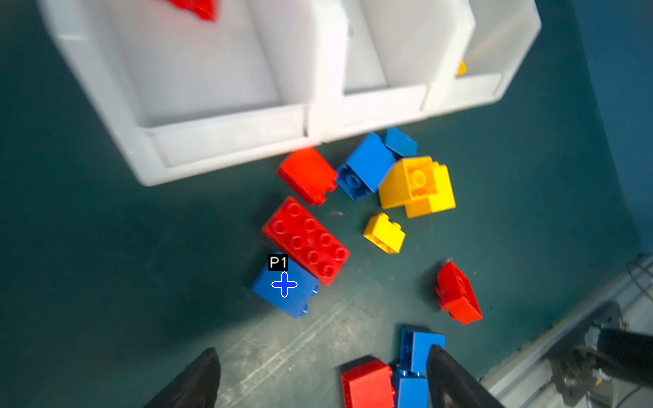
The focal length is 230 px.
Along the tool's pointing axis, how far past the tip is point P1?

Around 2.6 inches forward.

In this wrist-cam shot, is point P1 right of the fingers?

no

